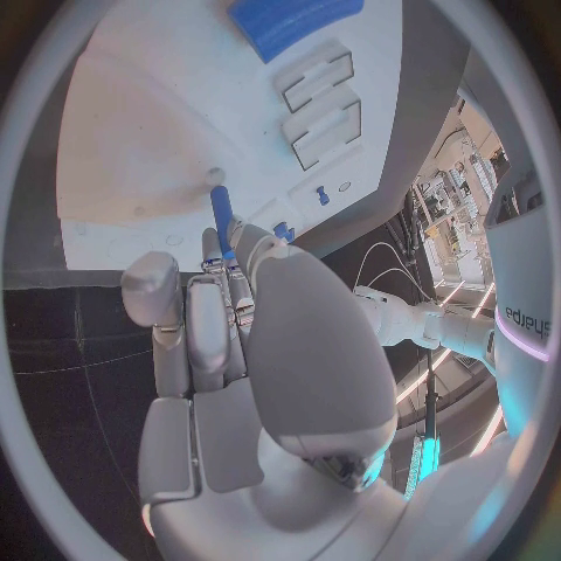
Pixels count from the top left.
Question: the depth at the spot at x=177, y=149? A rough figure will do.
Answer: Maybe 0.09 m.

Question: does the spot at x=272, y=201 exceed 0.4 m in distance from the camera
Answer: no

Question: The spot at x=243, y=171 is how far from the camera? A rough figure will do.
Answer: 0.14 m.

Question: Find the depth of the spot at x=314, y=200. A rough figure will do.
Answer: Approximately 0.23 m.

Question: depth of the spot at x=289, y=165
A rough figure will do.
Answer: Depth: 0.16 m.

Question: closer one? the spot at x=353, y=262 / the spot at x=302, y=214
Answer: The closer one is the spot at x=302, y=214.

